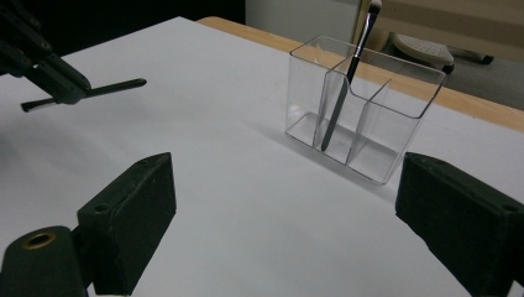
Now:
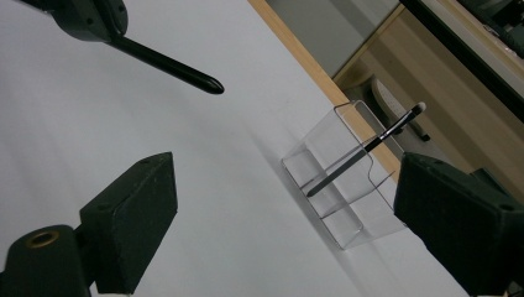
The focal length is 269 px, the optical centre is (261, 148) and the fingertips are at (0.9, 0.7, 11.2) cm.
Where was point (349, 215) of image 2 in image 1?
[375, 149]
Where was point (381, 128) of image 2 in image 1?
[354, 46]
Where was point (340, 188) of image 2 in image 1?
[345, 124]
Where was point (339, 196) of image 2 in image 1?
[348, 132]
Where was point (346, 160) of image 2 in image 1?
[337, 96]
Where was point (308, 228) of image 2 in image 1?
[335, 178]
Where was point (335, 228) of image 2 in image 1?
[365, 167]
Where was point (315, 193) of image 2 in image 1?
[328, 144]
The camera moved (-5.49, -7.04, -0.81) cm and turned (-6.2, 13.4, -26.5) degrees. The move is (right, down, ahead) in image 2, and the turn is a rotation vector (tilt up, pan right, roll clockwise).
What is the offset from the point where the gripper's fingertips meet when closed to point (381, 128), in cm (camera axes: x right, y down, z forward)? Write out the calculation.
Same point in image 1: (354, 46)
Lens distortion: small
Corrected for the turn = (354, 46) rotated by (6.2, -13.4, 26.5) degrees = (332, 58)
Shift in y = 58 - 128 = -70 px
Pixels from centre = 58 - 148 = -90 px
Depth = (focal length * move down - pixels from centre * move ahead) / shift = (269 * (-7.04) - (-90) * (-0.81)) / (-70) = (-1893.76 - 72.9) / (-70) = -1966.66 / (-70) = 28.1 cm
Right of the camera = (x - centre x) * depth / focal length = (381 - 261) * 28.1 / 269 = 12.5 cm
Down from the camera = (y - centre y) * depth / focal length = (128 - 148) * 28.1 / 269 = -2.1 cm
From the fingertips = (right, down, depth) - fingertips = (12.5, -2.1, 28.1) - (0.9, 0.7, 11.2) = (11.6, -2.8, 16.9) cm
Would closing now pinch that exact spot? no
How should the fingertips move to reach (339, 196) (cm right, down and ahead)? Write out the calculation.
Same point in image 1: (348, 132)
Lens distortion: small
Corrected for the turn = (348, 132) rotated by (6.2, -13.4, 26.5) degrees = (289, 130)
Shift in y = 130 - 196 = -66 px
Pixels from centre = 130 - 148 = -18 px
Depth = (focal length * move down - pixels from centre * move ahead) / shift = (269 * (-7.04) - (-18) * (-0.81)) / (-66) = (-1893.76 - 14.58) / (-66) = -1908.34 / (-66) = 28.9 cm
Right of the camera = (x - centre x) * depth / focal length = (339 - 261) * 28.9 / 269 = 8.4 cm
Down from the camera = (y - centre y) * depth / focal length = (196 - 148) * 28.9 / 269 = 5.2 cm
From the fingertips = (right, down, depth) - fingertips = (8.4, 5.2, 28.9) - (0.9, 0.7, 11.2) = (7.5, 4.5, 17.7) cm
Would closing now pinch that exact spot? no
